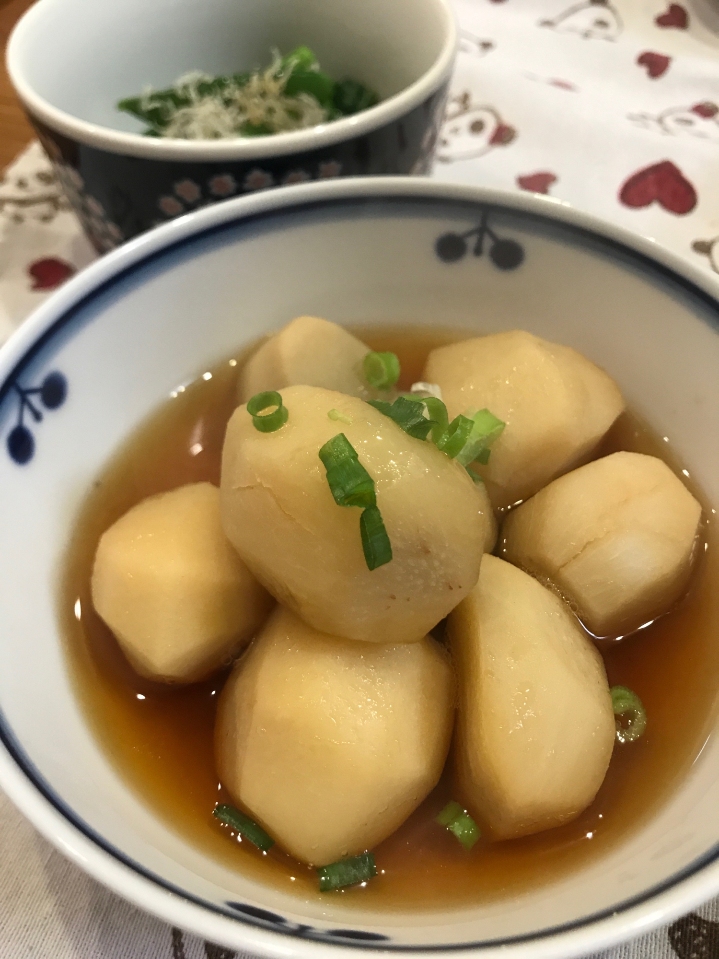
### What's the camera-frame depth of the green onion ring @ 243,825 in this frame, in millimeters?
It's 183 mm away.

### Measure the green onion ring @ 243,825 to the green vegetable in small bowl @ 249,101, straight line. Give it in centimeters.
~19.6 cm

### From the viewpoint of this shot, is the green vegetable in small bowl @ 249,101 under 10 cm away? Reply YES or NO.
NO

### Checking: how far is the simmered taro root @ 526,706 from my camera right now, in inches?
Close to 6.9 in.

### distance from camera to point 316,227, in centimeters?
Maybe 23.7 cm.

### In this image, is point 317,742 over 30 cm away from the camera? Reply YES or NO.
NO

